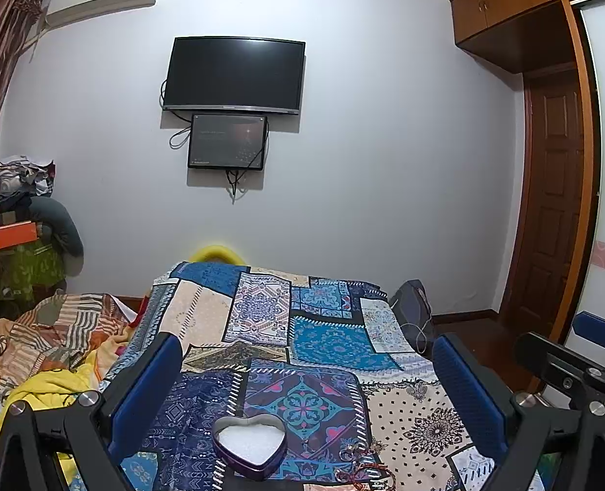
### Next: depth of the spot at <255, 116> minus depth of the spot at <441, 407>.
Around 3.3 feet.

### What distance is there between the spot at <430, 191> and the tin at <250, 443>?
Around 5.8 feet.

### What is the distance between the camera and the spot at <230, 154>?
Around 4.7 feet.

